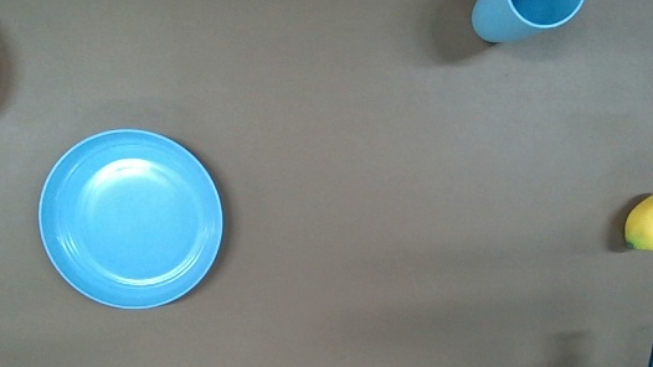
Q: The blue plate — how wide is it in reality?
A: 19.8 cm
